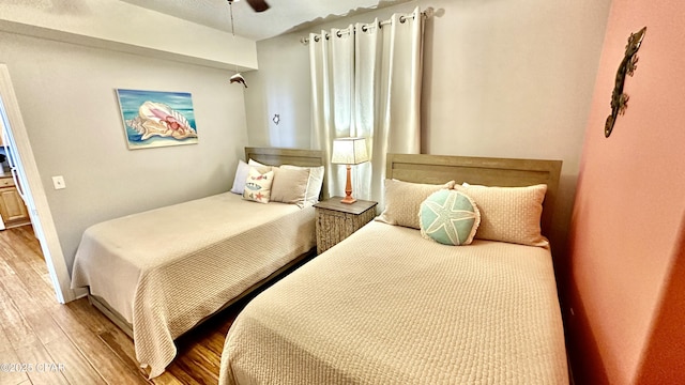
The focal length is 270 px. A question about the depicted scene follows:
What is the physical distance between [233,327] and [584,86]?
258cm

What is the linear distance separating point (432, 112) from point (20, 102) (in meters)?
3.26

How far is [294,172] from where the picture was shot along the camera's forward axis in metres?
2.83

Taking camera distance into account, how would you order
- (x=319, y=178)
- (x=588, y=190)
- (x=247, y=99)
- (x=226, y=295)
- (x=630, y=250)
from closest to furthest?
(x=630, y=250) < (x=588, y=190) < (x=226, y=295) < (x=319, y=178) < (x=247, y=99)

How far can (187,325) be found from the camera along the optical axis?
71.0 inches

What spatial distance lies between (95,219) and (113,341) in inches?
47.7

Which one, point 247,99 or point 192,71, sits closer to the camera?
point 192,71

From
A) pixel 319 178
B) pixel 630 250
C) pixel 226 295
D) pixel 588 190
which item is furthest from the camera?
pixel 319 178

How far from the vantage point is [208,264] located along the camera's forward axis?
6.31 feet

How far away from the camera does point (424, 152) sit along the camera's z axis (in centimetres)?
245

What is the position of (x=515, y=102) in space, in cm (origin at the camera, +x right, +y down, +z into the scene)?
(131, -68, 203)

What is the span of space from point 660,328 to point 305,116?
3000mm

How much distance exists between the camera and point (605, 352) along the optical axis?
1015 millimetres

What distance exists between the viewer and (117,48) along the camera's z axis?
2.40m

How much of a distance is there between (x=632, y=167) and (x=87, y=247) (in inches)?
131

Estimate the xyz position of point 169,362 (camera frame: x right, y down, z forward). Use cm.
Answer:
(-107, 105, 167)

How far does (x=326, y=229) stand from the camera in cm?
262

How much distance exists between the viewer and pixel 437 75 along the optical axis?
2273 mm

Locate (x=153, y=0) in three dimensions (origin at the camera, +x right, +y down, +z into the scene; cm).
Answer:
(-154, -157, 220)

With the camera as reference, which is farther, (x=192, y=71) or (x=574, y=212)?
(x=192, y=71)

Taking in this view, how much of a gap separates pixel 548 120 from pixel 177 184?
360 centimetres

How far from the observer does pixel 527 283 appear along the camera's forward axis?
133 cm

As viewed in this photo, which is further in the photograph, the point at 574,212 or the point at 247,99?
the point at 247,99
